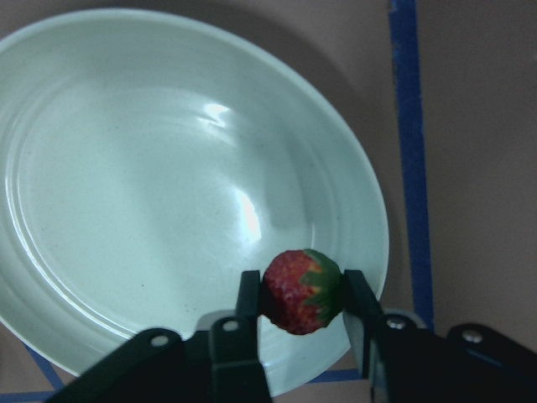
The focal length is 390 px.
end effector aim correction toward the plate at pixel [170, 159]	Left: 58 millimetres; up: 53 millimetres.
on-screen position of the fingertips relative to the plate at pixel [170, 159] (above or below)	Below.
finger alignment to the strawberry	Left: 2 millimetres; up: 11 millimetres.
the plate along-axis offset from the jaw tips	23 millimetres.
